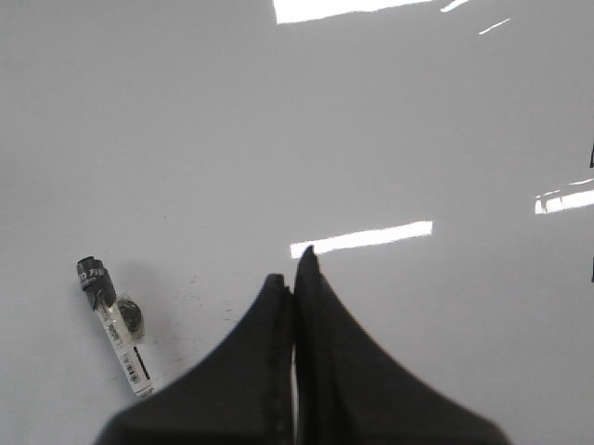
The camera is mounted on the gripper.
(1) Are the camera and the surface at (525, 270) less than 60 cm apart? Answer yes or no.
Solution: yes
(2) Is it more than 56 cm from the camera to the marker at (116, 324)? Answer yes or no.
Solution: no
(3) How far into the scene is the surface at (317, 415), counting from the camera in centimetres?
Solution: 7.5
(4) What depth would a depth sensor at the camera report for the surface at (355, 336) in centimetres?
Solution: 8.5
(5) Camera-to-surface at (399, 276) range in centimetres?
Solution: 38.8
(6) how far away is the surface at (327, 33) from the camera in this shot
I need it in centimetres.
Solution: 44.4
